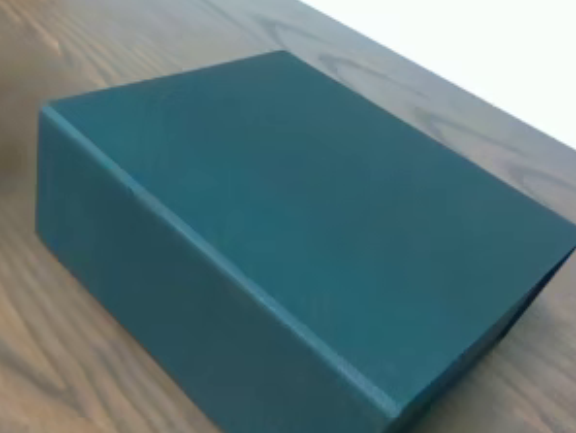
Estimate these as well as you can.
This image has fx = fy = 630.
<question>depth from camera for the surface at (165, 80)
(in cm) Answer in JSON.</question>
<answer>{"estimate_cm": 33.1}</answer>
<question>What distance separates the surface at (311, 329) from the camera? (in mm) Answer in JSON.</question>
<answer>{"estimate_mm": 219}</answer>
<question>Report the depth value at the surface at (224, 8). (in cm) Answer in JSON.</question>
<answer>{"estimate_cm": 67.5}</answer>
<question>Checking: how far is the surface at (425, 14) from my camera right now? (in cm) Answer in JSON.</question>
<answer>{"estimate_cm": 67.6}</answer>
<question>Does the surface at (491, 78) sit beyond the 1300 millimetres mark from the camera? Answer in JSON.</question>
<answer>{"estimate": false}</answer>
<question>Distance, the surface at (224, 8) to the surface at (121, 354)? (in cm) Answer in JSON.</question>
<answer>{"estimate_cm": 48.0}</answer>
